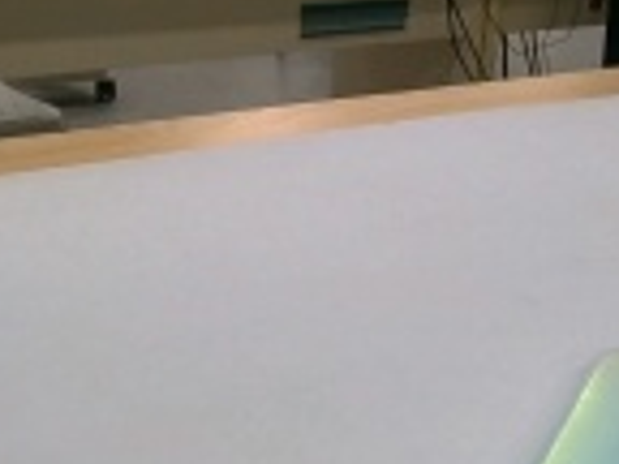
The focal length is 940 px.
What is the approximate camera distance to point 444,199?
415mm

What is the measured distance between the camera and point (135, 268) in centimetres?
35.0

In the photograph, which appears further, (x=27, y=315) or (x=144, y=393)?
(x=27, y=315)

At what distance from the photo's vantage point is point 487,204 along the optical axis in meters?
0.413

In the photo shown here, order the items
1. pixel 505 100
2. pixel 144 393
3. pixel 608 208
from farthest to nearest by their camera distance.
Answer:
1. pixel 505 100
2. pixel 608 208
3. pixel 144 393

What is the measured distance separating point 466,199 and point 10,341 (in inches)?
8.13

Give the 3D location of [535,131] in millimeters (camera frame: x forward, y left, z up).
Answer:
(495, -120, 54)

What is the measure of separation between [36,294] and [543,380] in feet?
0.579

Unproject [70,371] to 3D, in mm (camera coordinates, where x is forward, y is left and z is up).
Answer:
(292, 74, -44)

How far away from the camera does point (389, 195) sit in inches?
16.48

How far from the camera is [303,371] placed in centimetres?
29.7

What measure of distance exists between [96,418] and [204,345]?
1.91 inches

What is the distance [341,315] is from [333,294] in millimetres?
15

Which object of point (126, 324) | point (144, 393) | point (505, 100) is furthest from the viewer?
point (505, 100)

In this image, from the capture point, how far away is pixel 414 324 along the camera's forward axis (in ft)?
1.062

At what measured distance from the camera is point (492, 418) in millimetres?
279

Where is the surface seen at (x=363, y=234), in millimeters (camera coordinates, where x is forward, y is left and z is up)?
(384, -22, -1)

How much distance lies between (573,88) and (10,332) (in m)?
0.452

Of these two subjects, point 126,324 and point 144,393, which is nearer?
point 144,393

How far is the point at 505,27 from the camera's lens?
1754 millimetres

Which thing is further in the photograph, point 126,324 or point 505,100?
point 505,100

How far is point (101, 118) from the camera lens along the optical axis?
2.076 m

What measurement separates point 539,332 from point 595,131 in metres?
0.211
